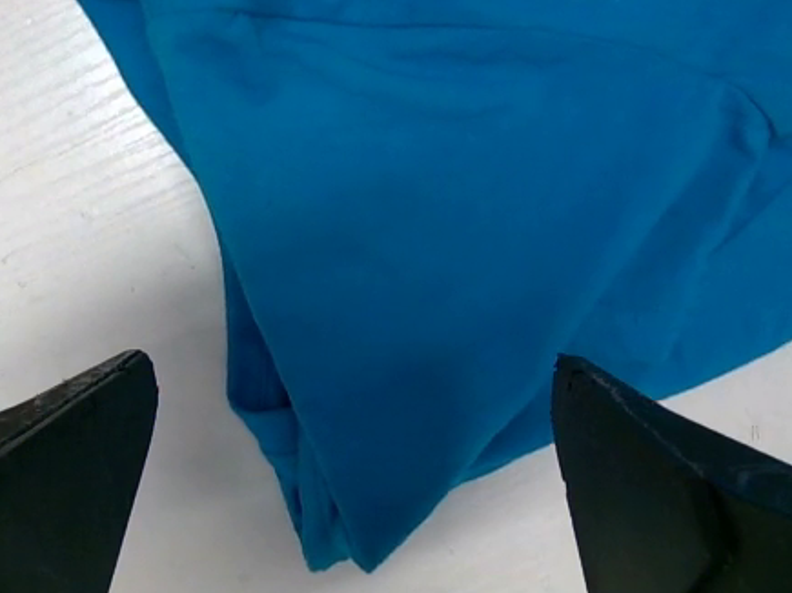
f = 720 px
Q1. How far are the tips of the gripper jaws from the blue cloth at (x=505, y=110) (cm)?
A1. 10.6 centimetres

